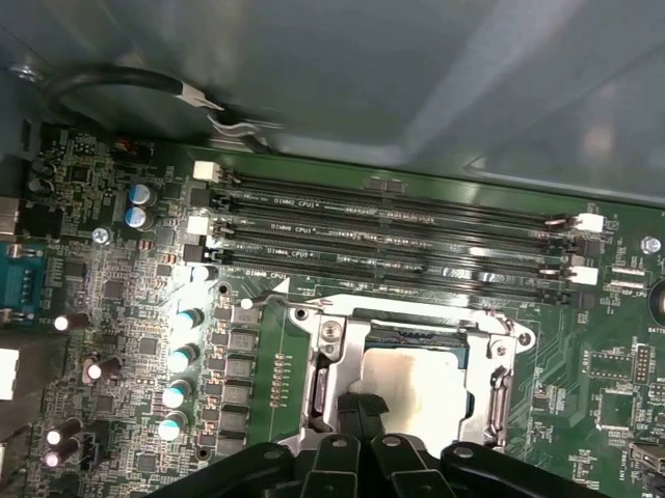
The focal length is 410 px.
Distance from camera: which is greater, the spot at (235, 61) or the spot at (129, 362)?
spot at (129, 362)
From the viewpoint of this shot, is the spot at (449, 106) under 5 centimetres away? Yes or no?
No
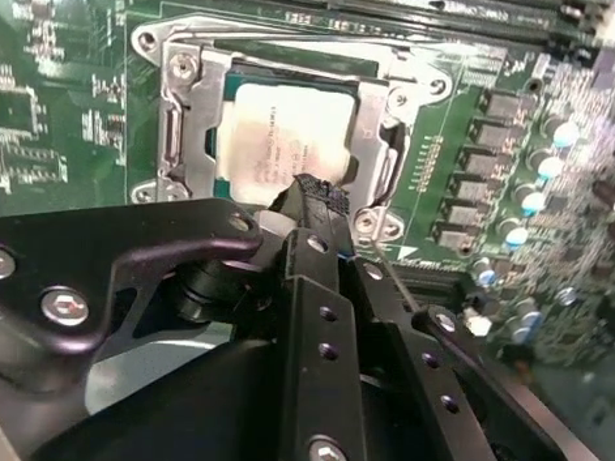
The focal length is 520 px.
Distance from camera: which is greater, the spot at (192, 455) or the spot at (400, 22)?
spot at (400, 22)
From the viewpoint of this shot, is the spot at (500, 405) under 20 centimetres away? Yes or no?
Yes
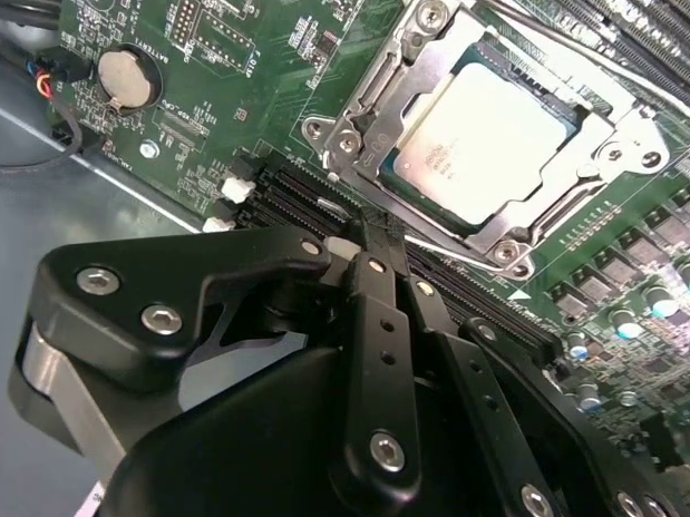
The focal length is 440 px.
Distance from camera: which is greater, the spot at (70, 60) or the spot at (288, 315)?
spot at (70, 60)
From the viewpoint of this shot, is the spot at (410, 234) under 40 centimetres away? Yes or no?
Yes
